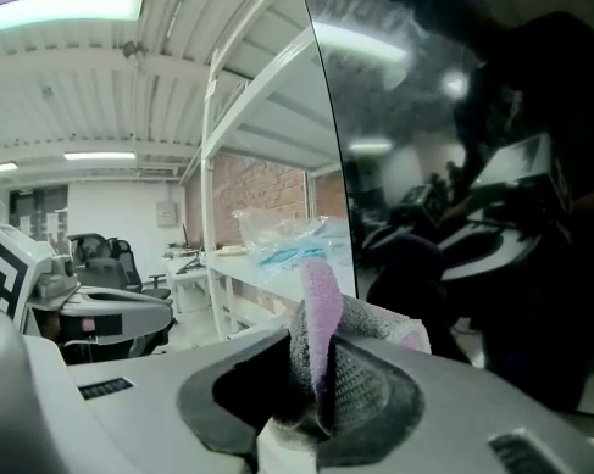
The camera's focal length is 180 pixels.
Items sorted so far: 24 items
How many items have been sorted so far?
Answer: 24 items
Can you tell if the point @ column 329, row 345 is more than 20 centimeters away from the camera?
Answer: no
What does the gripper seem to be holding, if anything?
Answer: A soft grey and purple fabric item
Looking at this photo, what's the depth of the surface at column 426, row 140?
Answer: 8.1 centimeters
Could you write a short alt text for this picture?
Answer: A wrist-level view of a gripper in a workspace with white metal shelving, a brick wall and office chairs.
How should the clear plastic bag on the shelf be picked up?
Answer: Gently, pinching a loose fold of plastic
